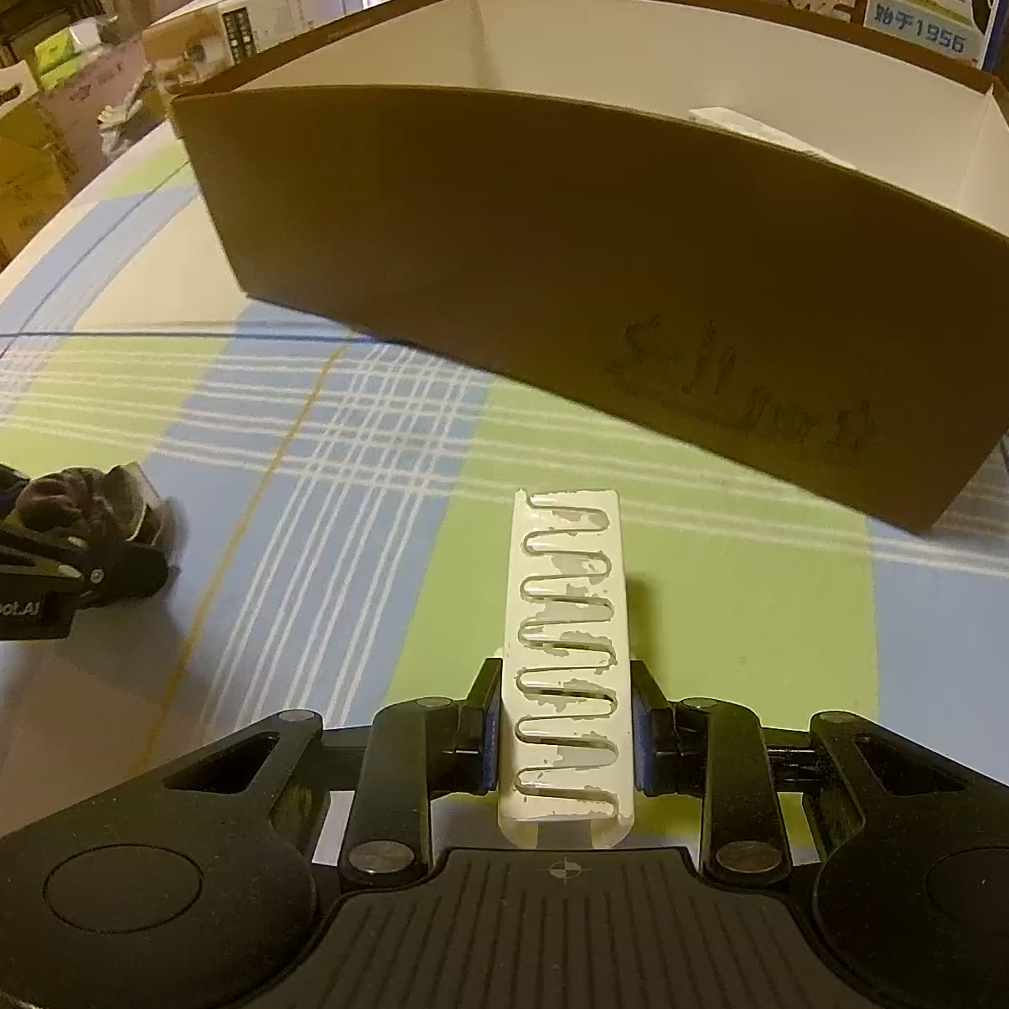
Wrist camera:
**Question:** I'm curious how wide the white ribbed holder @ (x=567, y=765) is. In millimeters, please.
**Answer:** around 25 millimeters

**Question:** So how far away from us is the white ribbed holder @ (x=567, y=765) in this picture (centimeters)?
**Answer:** around 10.9 centimeters

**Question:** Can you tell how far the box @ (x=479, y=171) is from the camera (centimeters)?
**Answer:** around 16.7 centimeters

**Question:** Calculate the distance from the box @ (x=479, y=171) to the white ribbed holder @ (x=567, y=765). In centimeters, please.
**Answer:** around 16.4 centimeters

